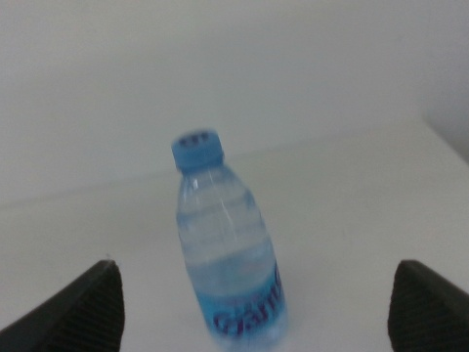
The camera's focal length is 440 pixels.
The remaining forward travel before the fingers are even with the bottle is 16 cm.
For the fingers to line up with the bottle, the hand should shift 1 cm left.
